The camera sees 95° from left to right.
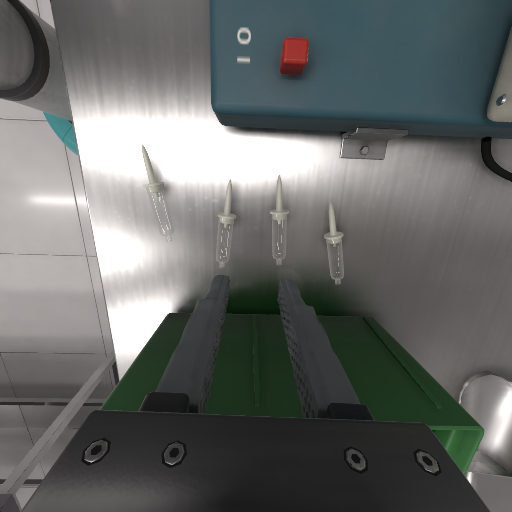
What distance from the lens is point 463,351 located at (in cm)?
27.4

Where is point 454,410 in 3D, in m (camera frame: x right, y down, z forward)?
(0.126, 0.098, 0.147)

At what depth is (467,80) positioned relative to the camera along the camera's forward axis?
0.146 m

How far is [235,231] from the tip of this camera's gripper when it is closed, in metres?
0.077

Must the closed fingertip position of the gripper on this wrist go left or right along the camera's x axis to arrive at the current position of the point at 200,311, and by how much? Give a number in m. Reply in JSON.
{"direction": "left", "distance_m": 0.026}

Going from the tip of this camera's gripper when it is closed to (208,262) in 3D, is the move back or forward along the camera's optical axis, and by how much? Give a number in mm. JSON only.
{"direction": "forward", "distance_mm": 68}

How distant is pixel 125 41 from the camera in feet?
0.585

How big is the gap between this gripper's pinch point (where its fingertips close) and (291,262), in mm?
80

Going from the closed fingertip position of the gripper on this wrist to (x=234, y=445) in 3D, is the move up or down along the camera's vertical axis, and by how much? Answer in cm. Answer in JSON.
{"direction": "down", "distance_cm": 1.7}

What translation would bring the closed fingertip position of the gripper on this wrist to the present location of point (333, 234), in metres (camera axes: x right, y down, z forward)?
(0.074, -0.043, 0.049)

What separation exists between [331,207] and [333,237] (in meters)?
0.027

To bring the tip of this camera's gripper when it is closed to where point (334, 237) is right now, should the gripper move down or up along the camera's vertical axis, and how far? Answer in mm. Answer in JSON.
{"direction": "up", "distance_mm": 40}

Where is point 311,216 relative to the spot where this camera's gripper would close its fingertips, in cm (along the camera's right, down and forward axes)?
(5.5, -6.1, 5.5)

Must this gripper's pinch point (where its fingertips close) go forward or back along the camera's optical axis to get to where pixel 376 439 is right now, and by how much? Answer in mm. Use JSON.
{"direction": "back", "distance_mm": 115}

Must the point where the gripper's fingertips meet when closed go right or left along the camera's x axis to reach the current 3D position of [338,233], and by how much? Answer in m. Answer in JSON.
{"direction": "right", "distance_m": 0.079}

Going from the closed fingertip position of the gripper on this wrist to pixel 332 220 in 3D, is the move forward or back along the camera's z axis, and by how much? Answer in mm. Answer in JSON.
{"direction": "forward", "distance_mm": 45}

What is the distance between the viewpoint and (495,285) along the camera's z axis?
24.8 cm

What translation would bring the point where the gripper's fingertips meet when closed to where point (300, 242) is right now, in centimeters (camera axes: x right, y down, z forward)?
(4.5, -3.6, 6.3)

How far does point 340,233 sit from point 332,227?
0.011 m
